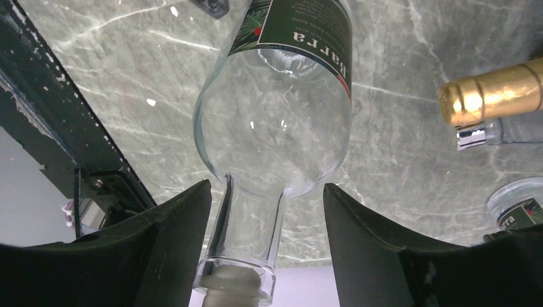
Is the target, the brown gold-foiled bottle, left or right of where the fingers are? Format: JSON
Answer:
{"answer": "right"}
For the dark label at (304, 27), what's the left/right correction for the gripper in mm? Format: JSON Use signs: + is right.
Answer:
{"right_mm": 21}
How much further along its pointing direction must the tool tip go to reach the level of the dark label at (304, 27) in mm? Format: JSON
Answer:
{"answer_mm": 67}
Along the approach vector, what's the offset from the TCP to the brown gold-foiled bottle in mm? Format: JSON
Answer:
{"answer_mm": 41}
